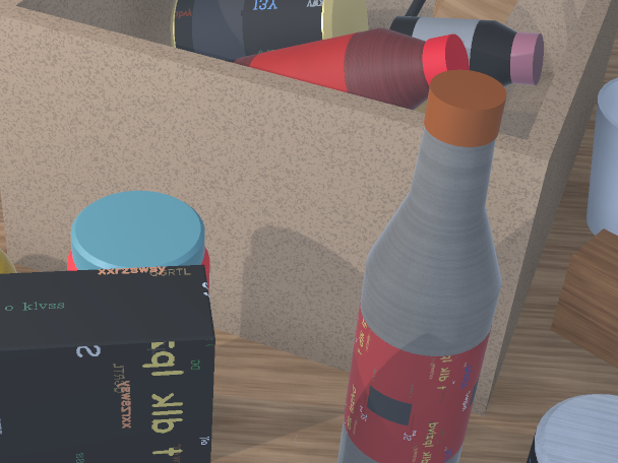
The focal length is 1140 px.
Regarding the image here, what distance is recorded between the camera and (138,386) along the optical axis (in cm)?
39.6

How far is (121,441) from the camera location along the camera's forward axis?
1.352ft

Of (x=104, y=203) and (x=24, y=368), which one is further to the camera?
(x=104, y=203)

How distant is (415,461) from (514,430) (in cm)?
10.4

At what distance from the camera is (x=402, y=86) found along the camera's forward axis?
60.2cm

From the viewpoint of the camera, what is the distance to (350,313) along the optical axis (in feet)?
2.032

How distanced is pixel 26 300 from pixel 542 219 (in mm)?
320

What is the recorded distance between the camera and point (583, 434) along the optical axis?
575 mm

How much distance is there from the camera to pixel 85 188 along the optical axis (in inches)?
25.11

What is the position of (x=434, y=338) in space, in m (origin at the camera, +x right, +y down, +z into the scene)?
(0.054, 0.046, 0.489)

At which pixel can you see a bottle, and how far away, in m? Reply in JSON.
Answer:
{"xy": [427, 304], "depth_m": 0.479}

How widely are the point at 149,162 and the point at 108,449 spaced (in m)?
0.228

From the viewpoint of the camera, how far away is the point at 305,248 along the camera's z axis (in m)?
0.604

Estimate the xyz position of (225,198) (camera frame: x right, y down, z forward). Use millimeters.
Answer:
(-44, -17, 605)

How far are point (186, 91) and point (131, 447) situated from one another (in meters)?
0.218

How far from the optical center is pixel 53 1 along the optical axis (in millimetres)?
635

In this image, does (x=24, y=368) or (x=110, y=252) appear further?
(x=110, y=252)

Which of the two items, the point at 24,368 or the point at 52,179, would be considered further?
the point at 52,179
